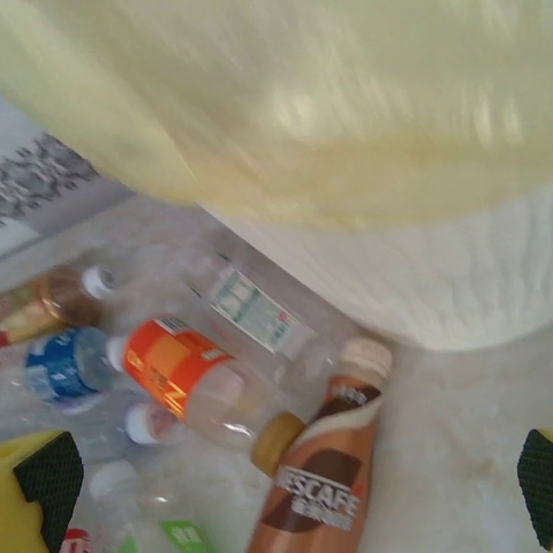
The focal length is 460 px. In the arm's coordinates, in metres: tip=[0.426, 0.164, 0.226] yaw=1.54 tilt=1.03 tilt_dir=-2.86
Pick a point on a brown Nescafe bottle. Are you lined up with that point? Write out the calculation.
Brown Nescafe bottle: pixel (322, 485)
Going straight down, the gripper lands at: (465, 501)
Offset right in the image ≈ -0.064 m
Offset up in the image ≈ 0.007 m
Image right, in the arm's axes = (cos(yaw), sin(yaw)) = (cos(1.54), sin(1.54)) = (0.031, 1.000)
Image up, in the arm's axes = (-sin(yaw), cos(yaw)) = (-1.000, 0.031)
Move = offset right * image right + offset up * image up = -0.064 * (0.031, 1.000) + 0.007 * (-1.000, 0.031) = (-0.009, -0.064) m
New position = tip + move = (0.426, 0.164) + (-0.009, -0.064) = (0.417, 0.100) m
Distance to move = sqrt((-0.009)^2 + (-0.064)^2) = 0.065 m
Lined up (within 0.02 m)? 0.065 >= 0.02, so no
